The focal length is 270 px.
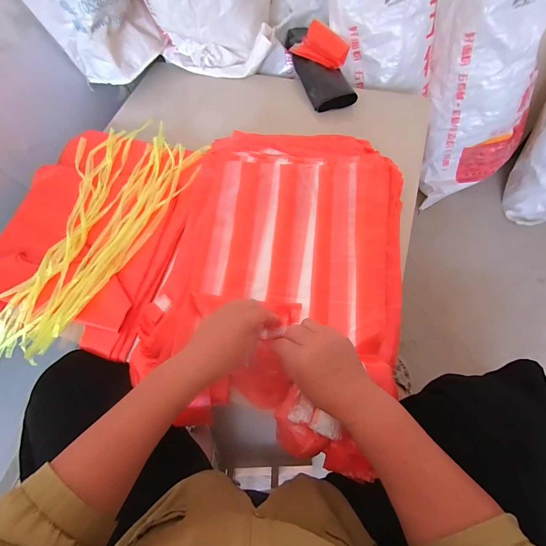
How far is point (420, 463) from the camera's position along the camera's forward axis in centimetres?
27.2

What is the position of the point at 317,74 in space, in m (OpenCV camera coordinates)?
(0.113, -0.500, 0.681)

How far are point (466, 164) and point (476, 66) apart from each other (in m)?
0.296

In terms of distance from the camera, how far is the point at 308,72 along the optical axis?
0.680 m

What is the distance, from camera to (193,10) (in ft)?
2.122

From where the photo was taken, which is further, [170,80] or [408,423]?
[170,80]

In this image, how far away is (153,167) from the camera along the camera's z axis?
60.3cm

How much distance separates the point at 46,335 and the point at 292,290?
425 millimetres

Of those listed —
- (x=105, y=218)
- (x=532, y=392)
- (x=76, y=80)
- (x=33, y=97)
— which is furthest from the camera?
(x=76, y=80)

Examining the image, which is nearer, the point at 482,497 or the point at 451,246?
the point at 482,497

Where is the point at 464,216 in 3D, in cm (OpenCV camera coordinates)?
(72.3, -21.2, 102.0)

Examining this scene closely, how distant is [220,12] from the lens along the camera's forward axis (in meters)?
0.671

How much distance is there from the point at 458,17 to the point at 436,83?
0.144 meters

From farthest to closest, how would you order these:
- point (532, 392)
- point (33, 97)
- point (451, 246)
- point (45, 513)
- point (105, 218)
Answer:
1. point (451, 246)
2. point (33, 97)
3. point (105, 218)
4. point (532, 392)
5. point (45, 513)

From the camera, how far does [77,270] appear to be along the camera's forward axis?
0.514 meters

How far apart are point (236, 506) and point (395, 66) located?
970 mm

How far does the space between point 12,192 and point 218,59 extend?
0.634 meters

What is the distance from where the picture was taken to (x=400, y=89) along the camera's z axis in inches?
28.47

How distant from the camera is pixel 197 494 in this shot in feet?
1.167

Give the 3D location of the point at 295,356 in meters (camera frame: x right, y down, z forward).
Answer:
(0.028, 0.101, 0.325)

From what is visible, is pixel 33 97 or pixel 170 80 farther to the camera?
pixel 170 80

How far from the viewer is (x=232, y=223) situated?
1.652 feet

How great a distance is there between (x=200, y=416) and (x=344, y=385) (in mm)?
257
